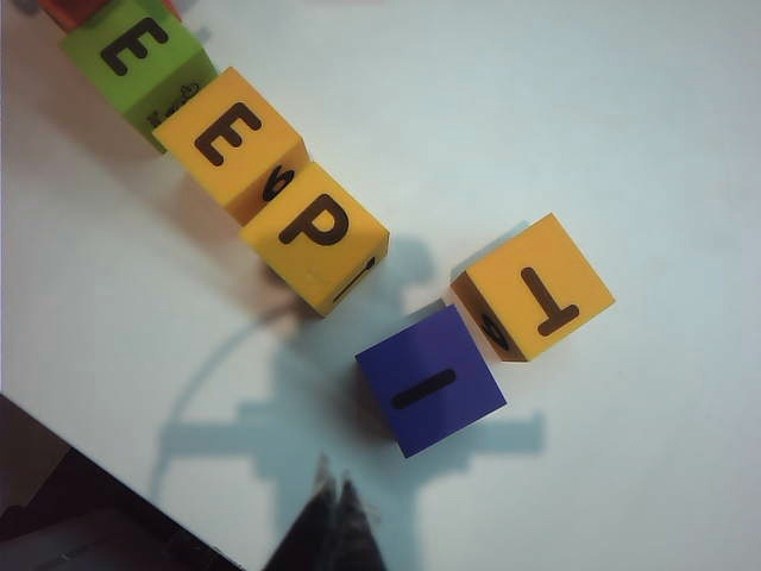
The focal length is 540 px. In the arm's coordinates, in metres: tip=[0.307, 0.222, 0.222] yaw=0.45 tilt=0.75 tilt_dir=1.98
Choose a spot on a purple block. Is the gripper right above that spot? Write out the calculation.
Purple block: pixel (431, 380)
Spot straight below the gripper: (361, 424)
Gap right in the picture ≈ 0.032 m
Gap up in the picture ≈ 0.022 m
Picture right, in the arm's axes = (cos(yaw), sin(yaw)) = (cos(0.45), sin(0.45)) = (0.900, 0.435)
Picture up, in the arm's axes = (-sin(yaw), cos(yaw)) = (-0.435, 0.900)
Move = gap right · picture right + gap up · picture up = 0.032 · (0.900, 0.435) + 0.022 · (-0.435, 0.900) = (0.019, 0.034) m
New position = tip + move = (0.307, 0.222) + (0.019, 0.034) = (0.326, 0.256) m
Length of the move = √(0.019² + 0.034²) = 0.039 m
Lined up (within 0.02 m)? 0.039 ≥ 0.02, so no
